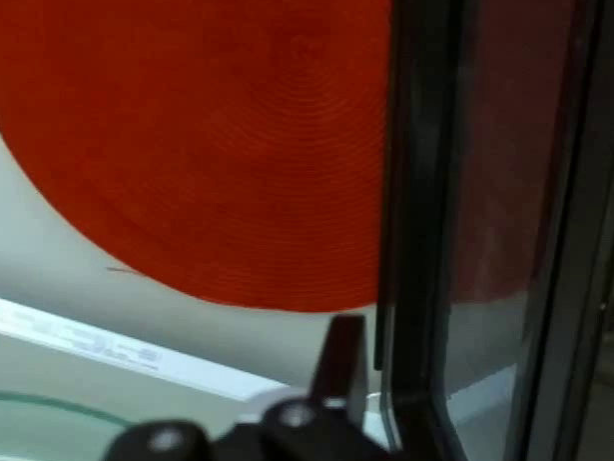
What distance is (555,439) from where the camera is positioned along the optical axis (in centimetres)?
23.1

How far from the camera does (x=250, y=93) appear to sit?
0.47 meters

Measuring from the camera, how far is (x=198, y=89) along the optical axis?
0.46 m

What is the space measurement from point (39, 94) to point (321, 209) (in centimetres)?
18.0

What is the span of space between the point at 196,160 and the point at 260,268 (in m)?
0.09

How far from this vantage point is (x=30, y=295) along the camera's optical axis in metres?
0.52

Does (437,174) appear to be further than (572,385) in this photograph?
Yes

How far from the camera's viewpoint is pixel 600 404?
0.722ft

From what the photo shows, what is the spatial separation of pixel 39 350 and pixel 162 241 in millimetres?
98

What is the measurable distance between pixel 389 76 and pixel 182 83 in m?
0.12

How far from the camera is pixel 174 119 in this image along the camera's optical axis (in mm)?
470

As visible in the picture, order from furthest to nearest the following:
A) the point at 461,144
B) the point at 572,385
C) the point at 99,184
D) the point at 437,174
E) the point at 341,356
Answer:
the point at 99,184
the point at 437,174
the point at 461,144
the point at 572,385
the point at 341,356

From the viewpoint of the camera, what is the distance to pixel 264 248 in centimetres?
51.1

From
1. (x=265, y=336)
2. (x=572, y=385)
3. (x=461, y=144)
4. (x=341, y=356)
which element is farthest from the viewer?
(x=265, y=336)

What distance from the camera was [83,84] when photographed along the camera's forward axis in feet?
1.50

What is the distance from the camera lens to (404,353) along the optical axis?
493 millimetres

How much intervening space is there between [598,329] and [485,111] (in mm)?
160

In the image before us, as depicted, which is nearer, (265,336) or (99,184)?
(99,184)

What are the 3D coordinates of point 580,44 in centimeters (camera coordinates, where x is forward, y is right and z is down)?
(20.8, 8.0, -5.5)

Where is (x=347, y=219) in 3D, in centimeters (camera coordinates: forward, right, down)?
(50.7, 2.9, -0.8)

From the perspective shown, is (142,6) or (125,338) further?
(125,338)

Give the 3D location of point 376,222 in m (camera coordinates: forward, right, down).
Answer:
(0.510, 0.049, -0.006)

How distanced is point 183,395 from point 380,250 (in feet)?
0.53
